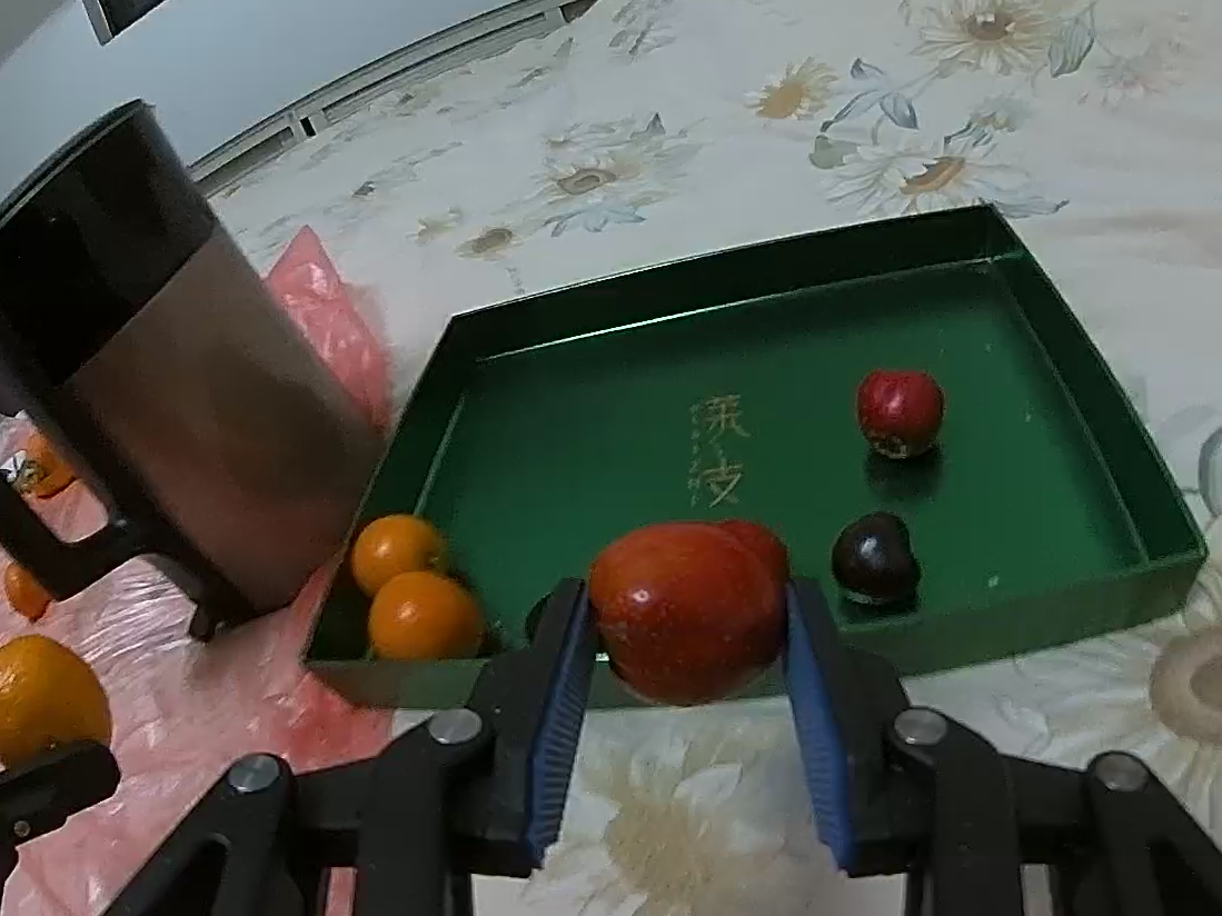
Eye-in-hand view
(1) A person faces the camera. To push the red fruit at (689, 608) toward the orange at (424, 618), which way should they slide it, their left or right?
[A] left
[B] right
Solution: [B] right
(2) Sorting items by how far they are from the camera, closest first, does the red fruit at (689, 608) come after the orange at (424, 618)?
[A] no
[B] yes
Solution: [A] no
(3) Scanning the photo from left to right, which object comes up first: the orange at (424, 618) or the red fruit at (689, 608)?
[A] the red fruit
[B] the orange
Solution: [B] the orange
